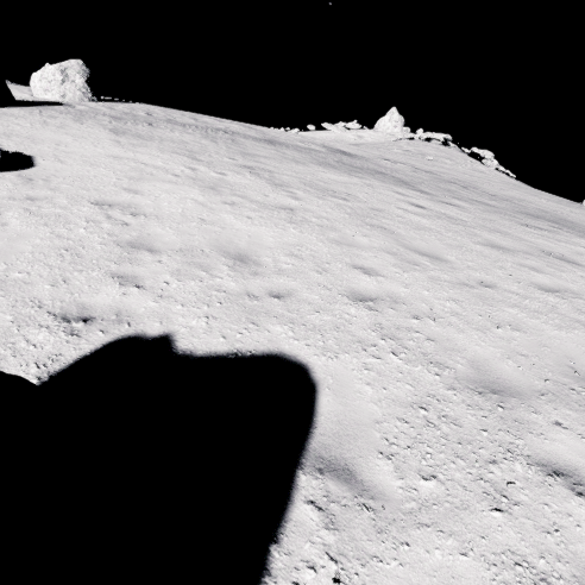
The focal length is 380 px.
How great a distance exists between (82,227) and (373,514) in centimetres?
663

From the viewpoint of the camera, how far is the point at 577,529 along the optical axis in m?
3.35

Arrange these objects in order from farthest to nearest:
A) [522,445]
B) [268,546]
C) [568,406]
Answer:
1. [568,406]
2. [522,445]
3. [268,546]

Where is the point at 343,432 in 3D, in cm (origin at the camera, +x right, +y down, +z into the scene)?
(50, 140, 381)

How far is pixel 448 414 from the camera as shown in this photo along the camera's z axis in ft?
14.0

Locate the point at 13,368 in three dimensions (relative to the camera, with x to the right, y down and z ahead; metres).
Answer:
(-2.97, 0.81, 3.83)

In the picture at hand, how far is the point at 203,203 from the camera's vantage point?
29.3 ft

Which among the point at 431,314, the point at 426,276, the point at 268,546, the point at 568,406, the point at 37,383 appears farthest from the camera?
the point at 426,276

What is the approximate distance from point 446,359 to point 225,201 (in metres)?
6.37

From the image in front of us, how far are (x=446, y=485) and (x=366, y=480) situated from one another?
732 mm

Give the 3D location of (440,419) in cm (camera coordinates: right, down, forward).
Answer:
(158, 137, 419)

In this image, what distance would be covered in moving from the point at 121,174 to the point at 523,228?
470 inches

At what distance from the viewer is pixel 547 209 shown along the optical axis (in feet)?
57.3

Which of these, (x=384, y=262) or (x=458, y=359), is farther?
(x=384, y=262)

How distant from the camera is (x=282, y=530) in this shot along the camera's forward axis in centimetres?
292

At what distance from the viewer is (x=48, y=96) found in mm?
19819

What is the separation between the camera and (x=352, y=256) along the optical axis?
760 centimetres

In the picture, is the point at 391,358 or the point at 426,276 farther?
the point at 426,276

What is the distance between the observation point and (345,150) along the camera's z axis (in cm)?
2116

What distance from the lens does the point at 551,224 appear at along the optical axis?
45.8 feet

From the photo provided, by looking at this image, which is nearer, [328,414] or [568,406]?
[328,414]

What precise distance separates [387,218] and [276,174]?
4.27 meters

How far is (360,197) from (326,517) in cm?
998
